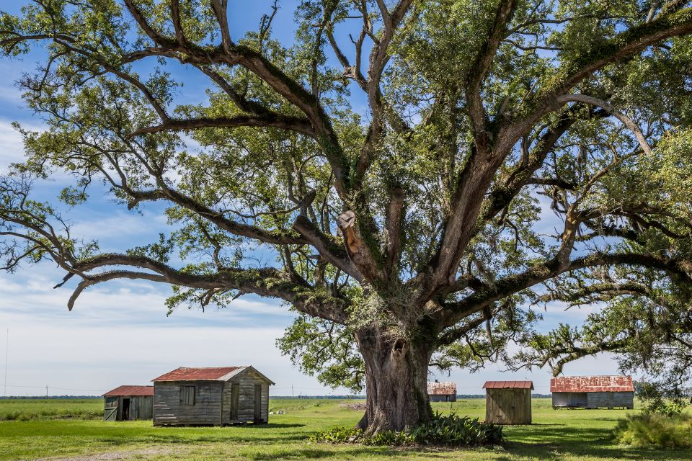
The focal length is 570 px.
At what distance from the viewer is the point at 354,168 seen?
53.1ft

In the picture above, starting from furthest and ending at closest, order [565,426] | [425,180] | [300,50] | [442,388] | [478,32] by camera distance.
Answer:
[442,388]
[565,426]
[300,50]
[425,180]
[478,32]

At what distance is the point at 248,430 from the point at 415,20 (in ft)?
67.9

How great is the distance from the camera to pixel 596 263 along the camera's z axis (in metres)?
17.9

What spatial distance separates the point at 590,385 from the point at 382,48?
5656cm

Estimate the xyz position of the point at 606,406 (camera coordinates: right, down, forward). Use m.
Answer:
(27.39, 18.52, 59.44)

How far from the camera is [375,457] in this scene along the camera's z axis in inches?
524

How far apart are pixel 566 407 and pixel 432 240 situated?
54098 millimetres

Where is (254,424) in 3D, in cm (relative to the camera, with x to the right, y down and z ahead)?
(-560, 1183, 3444)

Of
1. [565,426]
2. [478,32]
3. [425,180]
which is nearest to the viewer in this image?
[478,32]

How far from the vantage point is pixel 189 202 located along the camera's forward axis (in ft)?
66.3

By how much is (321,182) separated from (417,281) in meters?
8.75

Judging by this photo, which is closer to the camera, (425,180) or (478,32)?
(478,32)

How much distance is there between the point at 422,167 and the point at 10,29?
12375mm

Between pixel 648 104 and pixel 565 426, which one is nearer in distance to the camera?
pixel 648 104

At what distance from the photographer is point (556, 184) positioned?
18.8 meters

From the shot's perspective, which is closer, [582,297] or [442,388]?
[582,297]

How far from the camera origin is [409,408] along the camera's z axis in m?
17.5

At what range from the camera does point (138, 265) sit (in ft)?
69.3

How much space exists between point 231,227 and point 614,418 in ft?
103

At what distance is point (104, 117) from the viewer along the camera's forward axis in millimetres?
19578

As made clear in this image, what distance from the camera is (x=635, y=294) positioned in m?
20.0

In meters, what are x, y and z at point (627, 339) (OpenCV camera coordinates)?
(10.43, 4.05, 20.95)
